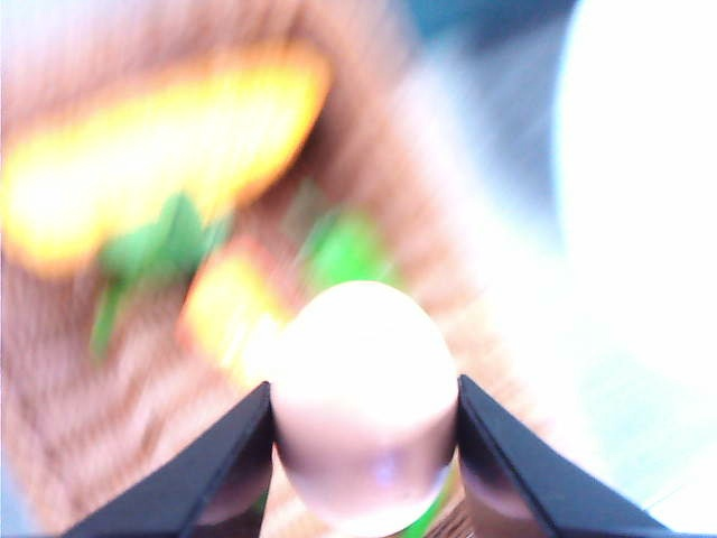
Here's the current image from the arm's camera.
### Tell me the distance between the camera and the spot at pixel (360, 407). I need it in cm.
about 9.2 cm

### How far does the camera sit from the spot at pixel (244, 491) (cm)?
about 7.6 cm

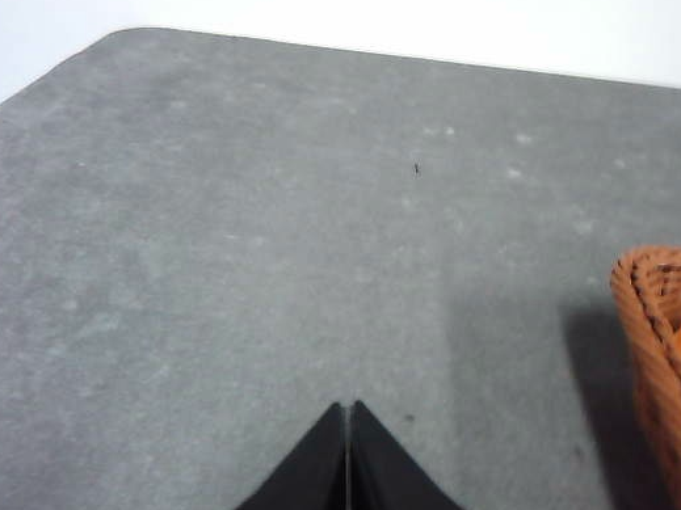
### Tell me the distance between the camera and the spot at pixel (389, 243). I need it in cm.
about 38.7 cm

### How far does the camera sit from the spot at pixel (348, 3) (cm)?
about 69.5 cm

